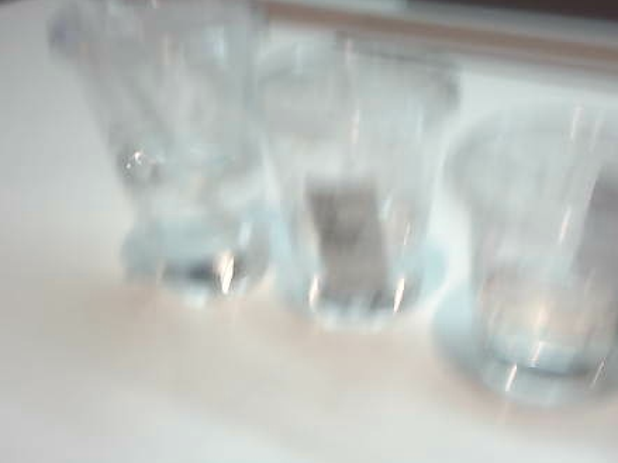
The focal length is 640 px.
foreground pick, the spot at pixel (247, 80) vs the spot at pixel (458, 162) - The spot at pixel (458, 162)
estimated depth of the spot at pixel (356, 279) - 302 millimeters
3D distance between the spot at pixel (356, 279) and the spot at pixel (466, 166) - 84 millimeters
